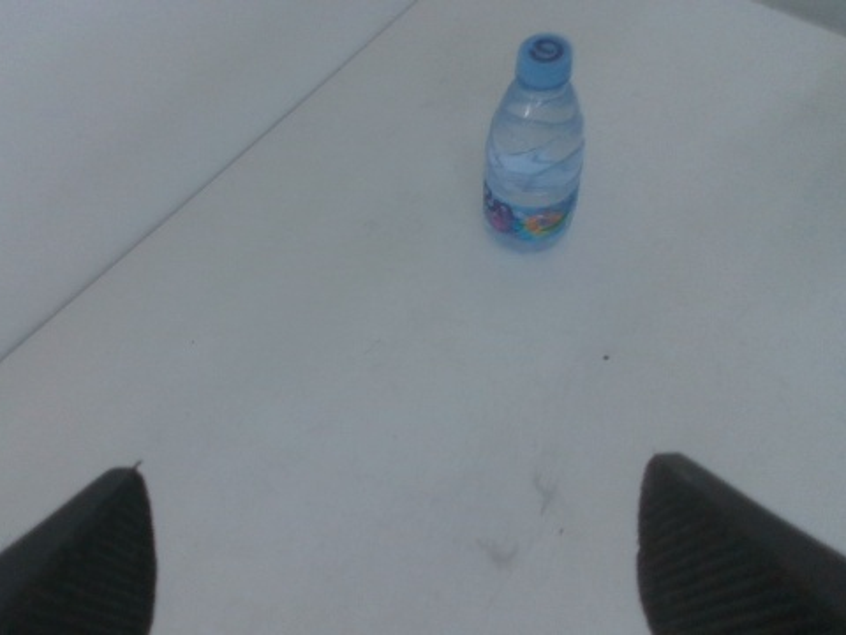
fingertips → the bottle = 40.2 cm
